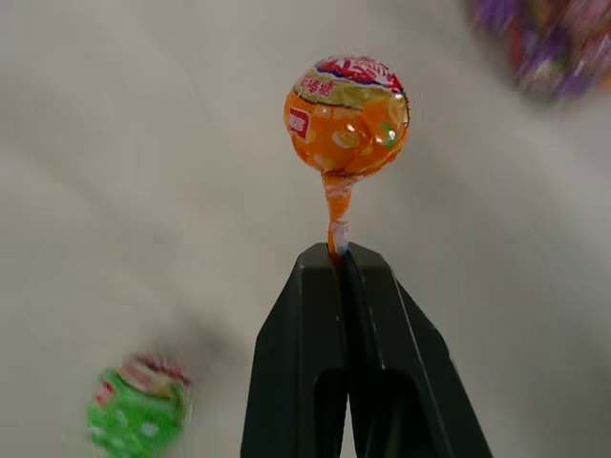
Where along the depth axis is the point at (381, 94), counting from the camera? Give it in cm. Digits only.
8.4
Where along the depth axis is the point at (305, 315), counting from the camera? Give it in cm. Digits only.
6.5
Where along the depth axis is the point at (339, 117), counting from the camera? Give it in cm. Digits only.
8.3
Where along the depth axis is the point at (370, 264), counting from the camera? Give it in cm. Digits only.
8.2
